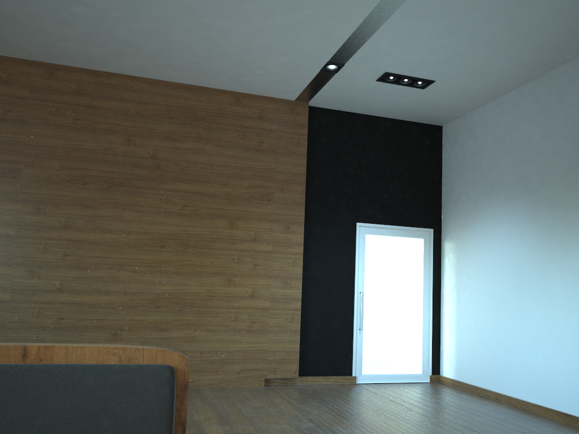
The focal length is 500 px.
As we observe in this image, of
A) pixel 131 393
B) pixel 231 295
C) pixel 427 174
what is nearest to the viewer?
pixel 131 393

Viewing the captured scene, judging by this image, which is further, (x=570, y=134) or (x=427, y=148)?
(x=427, y=148)

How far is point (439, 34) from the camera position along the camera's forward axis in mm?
4819

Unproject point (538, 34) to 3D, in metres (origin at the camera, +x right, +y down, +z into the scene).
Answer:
(2.37, -1.95, 4.76)

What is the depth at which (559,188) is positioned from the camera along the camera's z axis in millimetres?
5260

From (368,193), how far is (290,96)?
1.70 meters

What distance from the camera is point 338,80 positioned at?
5969 mm

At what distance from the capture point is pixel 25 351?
65 centimetres

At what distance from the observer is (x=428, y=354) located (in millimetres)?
7034

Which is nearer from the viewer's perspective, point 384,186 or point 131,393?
point 131,393

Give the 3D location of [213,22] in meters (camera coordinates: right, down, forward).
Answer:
(-0.73, -2.07, 4.78)

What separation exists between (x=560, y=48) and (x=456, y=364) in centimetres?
401

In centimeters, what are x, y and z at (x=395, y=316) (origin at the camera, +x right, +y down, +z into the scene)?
(147, 106, 696)

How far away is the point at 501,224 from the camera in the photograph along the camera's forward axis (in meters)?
6.06

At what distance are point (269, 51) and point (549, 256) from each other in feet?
12.1

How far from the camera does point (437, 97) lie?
20.9 feet

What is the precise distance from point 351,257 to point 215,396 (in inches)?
102

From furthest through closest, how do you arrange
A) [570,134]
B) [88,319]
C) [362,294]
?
1. [362,294]
2. [88,319]
3. [570,134]

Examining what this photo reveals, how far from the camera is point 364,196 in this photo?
6951 millimetres

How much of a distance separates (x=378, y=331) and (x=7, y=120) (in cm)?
525

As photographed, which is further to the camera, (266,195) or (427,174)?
(427,174)

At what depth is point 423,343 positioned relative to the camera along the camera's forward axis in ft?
23.0

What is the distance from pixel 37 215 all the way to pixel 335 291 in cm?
374
